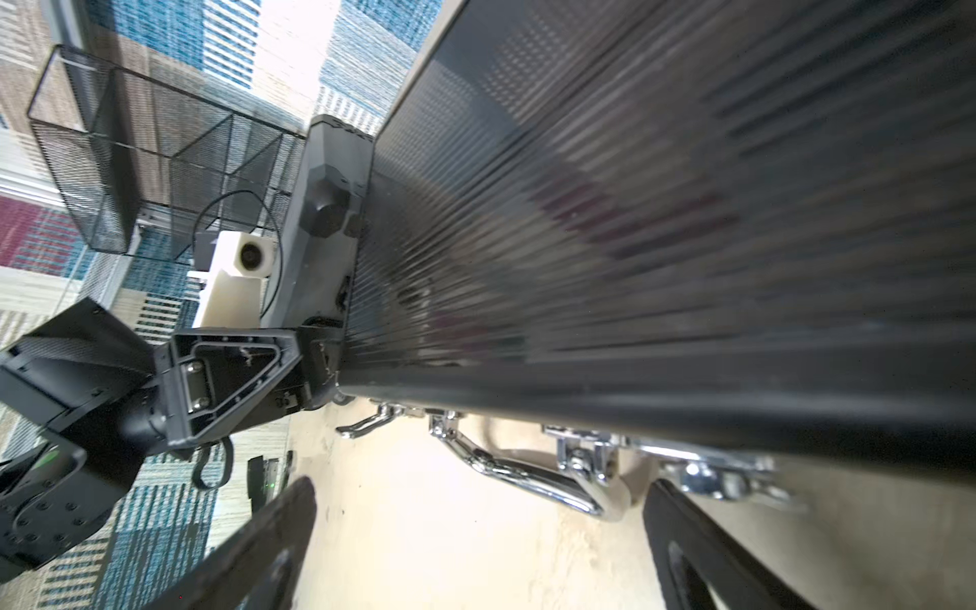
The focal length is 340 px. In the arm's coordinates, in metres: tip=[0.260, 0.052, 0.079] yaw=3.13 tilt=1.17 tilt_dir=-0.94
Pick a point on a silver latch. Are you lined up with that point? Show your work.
Silver latch: at (581, 456)
Spot straight below the gripper: (592, 488)
Gap right in the picture ≈ 0.006 m (measured in the arm's xy plane; from this camera angle, the point appears left of the landing spot)
Gap up in the picture ≈ 0.010 m
Picture right, in the arm's axes = (cos(yaw), sin(yaw)) = (cos(3.13), sin(3.13)) = (-1.000, 0.012)
Picture up, in the arm's axes = (-sin(yaw), cos(yaw)) = (-0.012, -1.000)
Move = gap right · picture right + gap up · picture up = 0.006 · (-1.000, 0.012) + 0.010 · (-0.012, -1.000) = (-0.006, -0.010) m
Target = tip + move = (0.260, 0.052) + (-0.006, -0.010) = (0.254, 0.042) m
Length of the move = √((-0.006)² + (-0.010)²) = 0.012 m
Lined up (within 0.02 m)? 0.012 < 0.02, so yes
